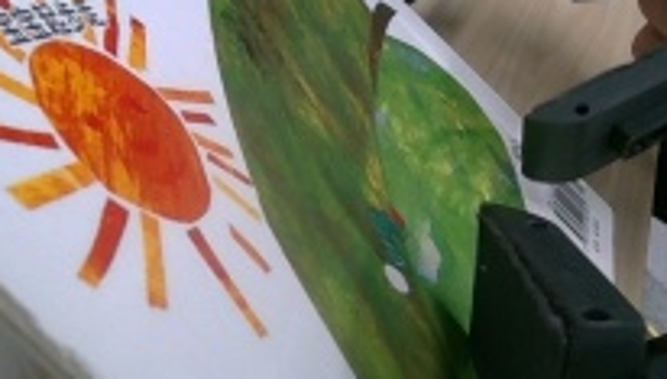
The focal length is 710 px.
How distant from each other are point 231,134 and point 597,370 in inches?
2.26

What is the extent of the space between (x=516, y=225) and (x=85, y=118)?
60 millimetres

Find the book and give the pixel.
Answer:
[157,234]

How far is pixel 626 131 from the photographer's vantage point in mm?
154

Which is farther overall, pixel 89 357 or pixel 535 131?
pixel 535 131

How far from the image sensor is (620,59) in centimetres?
33.9

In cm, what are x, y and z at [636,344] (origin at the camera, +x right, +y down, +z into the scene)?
(3.1, 1.6, 7.3)

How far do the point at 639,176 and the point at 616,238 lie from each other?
0.050 metres

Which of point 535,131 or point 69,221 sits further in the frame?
point 535,131

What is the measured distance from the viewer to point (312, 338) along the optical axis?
0.088m

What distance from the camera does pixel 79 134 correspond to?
0.247 ft

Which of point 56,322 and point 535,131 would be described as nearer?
point 56,322

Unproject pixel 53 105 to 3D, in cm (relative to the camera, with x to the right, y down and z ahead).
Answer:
(-3.0, -0.9, 7.4)

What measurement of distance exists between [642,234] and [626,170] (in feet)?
0.103

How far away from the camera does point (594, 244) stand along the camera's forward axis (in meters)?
0.230

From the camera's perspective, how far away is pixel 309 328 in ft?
0.290

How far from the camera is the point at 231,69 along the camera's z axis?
0.119m

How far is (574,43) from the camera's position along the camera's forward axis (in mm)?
319
